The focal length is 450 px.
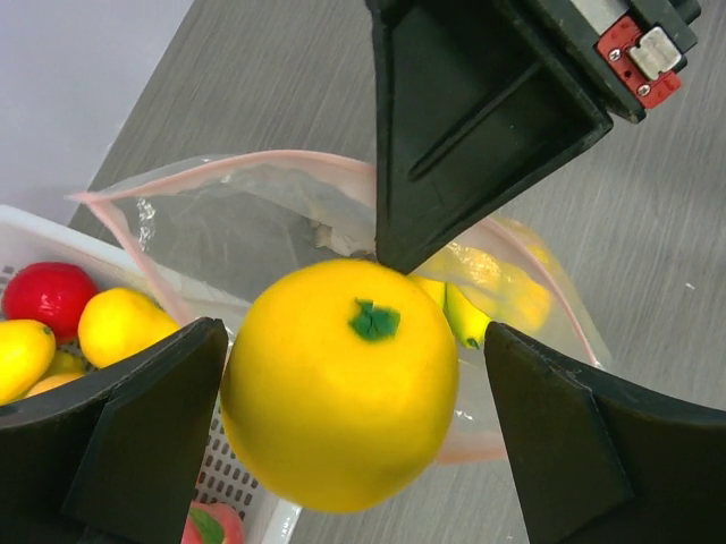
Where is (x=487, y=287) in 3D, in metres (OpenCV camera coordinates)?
(0.045, 0.005, 0.162)

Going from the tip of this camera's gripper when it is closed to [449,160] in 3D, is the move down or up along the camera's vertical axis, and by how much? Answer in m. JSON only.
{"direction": "up", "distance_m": 0.052}

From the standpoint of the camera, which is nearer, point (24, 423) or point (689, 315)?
point (24, 423)

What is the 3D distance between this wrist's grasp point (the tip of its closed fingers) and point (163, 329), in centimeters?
30.2

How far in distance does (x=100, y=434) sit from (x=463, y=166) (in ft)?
0.363

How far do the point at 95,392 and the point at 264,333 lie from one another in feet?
0.170

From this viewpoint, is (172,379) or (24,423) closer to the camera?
(24,423)

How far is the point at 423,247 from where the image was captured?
0.485 ft

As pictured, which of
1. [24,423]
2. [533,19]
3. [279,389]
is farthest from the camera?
[279,389]

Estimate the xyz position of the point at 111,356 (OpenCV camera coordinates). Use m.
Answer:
(-0.209, 0.068, 0.366)

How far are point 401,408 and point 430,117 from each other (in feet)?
0.271

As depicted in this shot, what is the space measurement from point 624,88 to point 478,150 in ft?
0.134

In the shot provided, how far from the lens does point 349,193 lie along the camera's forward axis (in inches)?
5.95

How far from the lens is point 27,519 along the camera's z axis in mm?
64

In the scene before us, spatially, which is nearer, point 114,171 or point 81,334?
point 81,334

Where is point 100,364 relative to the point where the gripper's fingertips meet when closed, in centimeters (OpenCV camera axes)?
(-21.9, 5.8, 22.3)

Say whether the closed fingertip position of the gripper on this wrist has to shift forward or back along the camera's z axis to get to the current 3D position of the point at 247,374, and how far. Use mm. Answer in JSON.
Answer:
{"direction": "back", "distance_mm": 20}

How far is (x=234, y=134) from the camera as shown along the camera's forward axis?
477mm

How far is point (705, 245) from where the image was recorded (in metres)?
0.424

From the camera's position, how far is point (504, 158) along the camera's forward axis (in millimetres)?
128

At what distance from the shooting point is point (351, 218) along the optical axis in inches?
6.11

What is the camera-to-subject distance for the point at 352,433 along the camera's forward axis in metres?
0.121

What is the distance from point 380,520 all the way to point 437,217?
34.9 centimetres

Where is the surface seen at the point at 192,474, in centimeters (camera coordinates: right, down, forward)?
(-4.6, 5.4, 11.9)

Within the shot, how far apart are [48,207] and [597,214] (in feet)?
1.782

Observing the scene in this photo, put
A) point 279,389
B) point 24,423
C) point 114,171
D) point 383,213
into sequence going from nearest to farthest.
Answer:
point 24,423
point 279,389
point 383,213
point 114,171

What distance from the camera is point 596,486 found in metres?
0.080
